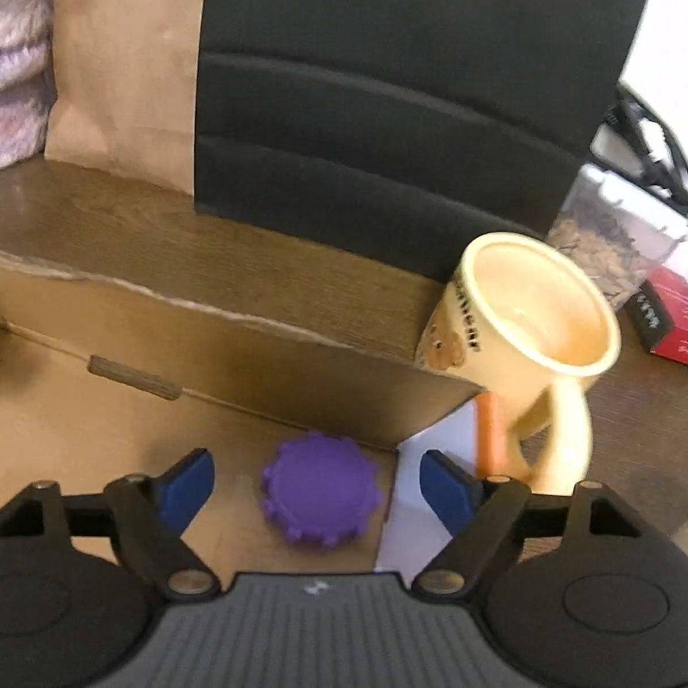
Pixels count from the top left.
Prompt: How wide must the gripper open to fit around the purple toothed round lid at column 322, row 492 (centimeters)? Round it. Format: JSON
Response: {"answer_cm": 5}

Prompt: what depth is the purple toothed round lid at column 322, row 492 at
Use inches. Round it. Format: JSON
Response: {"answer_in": 7}

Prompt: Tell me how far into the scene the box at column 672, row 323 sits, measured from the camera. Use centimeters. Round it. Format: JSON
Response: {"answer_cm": 27}

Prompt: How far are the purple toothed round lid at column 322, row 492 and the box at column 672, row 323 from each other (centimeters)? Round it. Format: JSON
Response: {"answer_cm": 32}

